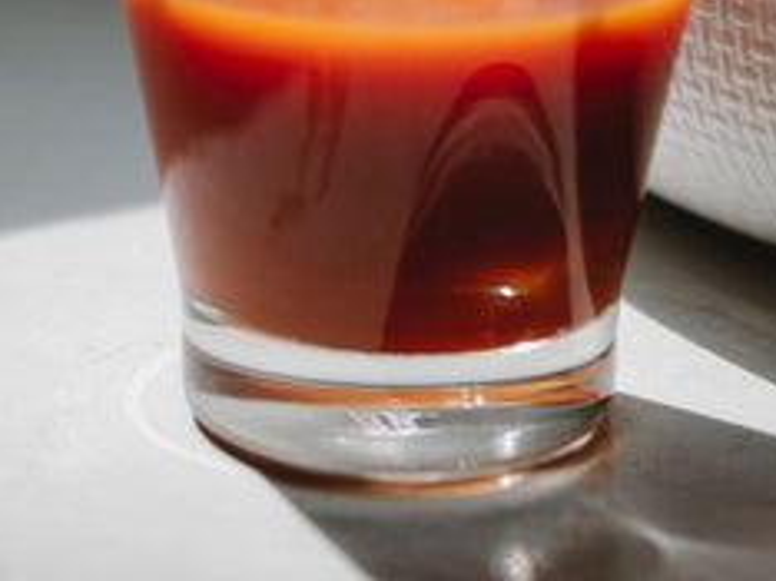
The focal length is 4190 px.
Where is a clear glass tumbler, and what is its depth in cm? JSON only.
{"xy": [409, 97], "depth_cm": 55.9}
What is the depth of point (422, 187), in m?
0.56
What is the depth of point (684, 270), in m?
0.66
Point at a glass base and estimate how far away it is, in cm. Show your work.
Position in the image: (399, 406)
Endpoints: (190, 400), (605, 410)
Apparent size = sqrt((605 - 190)^2 + (410 - 400)^2) = 415 px
True size ≈ 5.8 cm
Distance from the camera = focal length * true size / apparent size = 4190 * 5.8 / 415 = 58.6 cm
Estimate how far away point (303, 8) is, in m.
0.56
